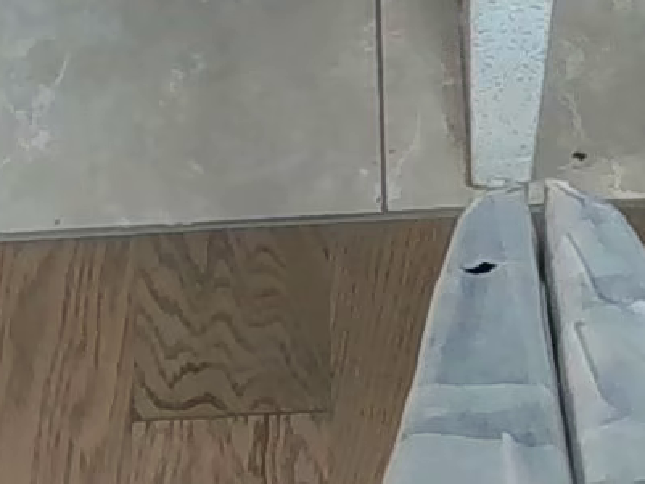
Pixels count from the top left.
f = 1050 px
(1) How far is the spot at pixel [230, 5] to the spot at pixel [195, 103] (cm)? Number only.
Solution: 8.4
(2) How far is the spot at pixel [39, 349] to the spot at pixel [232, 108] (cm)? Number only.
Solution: 21.2
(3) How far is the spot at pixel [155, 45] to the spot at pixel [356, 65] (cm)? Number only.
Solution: 14.8
